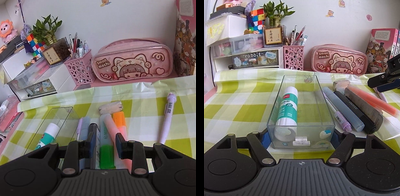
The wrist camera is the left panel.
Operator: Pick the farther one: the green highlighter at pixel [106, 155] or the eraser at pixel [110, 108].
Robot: The eraser
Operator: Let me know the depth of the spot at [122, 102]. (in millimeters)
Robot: 279 mm
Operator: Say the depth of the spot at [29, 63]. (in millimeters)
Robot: 346 mm
